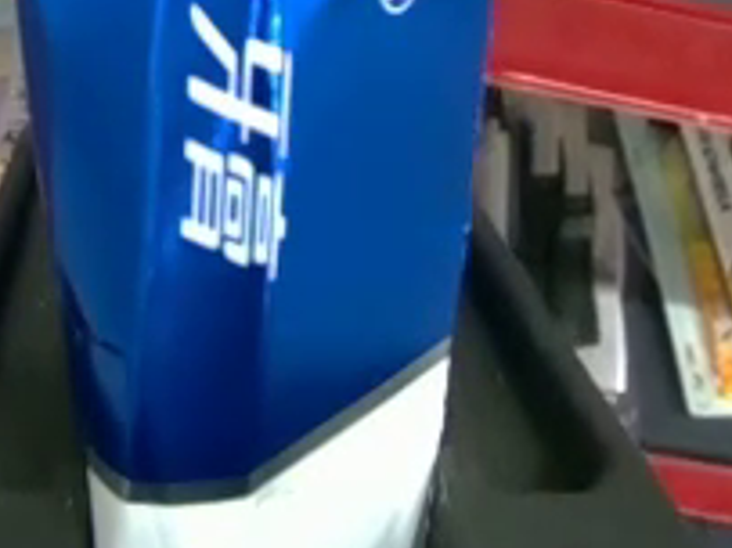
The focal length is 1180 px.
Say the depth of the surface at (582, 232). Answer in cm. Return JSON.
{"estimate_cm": 80.9}
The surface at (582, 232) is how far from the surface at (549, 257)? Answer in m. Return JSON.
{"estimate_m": 0.036}
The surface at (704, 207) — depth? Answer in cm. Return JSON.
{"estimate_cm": 86.1}
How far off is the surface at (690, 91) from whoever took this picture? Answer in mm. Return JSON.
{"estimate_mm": 410}
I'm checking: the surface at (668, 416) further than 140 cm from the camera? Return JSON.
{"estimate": false}
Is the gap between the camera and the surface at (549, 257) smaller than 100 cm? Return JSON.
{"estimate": true}
